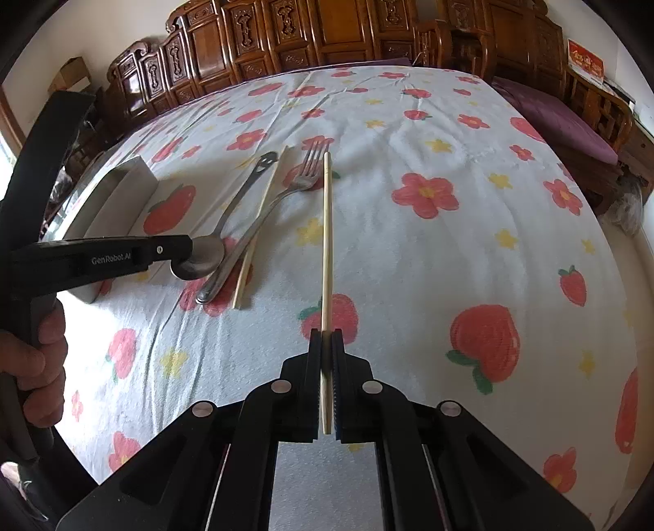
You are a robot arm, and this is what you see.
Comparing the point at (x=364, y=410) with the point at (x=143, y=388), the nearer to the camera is the point at (x=364, y=410).
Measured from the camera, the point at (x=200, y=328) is 6.4 inches away.
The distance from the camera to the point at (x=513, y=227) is 6.2 inches.
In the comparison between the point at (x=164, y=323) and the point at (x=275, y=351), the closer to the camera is the point at (x=275, y=351).
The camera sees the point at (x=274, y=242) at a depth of 7.4 inches.
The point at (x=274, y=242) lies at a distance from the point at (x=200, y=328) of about 3.3 inches.
